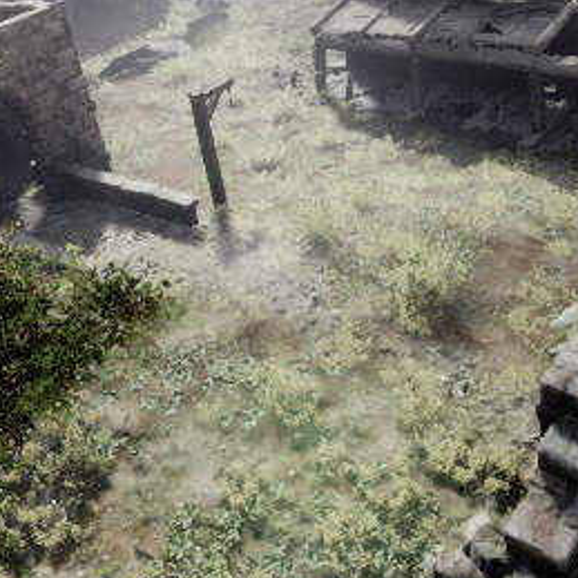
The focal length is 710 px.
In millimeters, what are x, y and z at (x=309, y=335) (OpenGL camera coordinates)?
(346, -788, -14676)

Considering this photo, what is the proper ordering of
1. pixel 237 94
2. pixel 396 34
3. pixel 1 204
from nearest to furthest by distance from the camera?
pixel 1 204, pixel 396 34, pixel 237 94

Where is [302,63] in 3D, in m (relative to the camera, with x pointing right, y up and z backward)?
(0.55, 9.81, -29.65)

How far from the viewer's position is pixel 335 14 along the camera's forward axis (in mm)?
25780

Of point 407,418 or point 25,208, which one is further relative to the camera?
point 25,208

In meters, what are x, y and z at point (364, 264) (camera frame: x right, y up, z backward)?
(1.62, 0.67, -16.07)

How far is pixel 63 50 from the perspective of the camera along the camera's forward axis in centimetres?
1882

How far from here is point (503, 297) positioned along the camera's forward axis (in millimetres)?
15611

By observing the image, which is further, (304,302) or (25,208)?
(25,208)

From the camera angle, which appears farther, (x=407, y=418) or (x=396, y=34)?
(x=396, y=34)

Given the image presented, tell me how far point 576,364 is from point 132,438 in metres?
7.29

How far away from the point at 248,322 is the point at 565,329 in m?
6.24

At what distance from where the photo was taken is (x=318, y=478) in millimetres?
12189

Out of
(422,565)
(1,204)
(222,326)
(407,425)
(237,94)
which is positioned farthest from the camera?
(237,94)

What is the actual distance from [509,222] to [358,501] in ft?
27.8

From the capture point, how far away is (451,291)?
15690 millimetres

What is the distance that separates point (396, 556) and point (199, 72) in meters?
22.7

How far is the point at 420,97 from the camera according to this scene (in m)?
23.8

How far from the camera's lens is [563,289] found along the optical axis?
15.7 metres

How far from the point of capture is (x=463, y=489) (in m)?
12.0

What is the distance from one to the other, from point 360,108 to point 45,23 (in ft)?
38.4

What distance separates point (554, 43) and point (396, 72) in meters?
6.40

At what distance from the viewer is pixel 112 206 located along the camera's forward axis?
1947cm
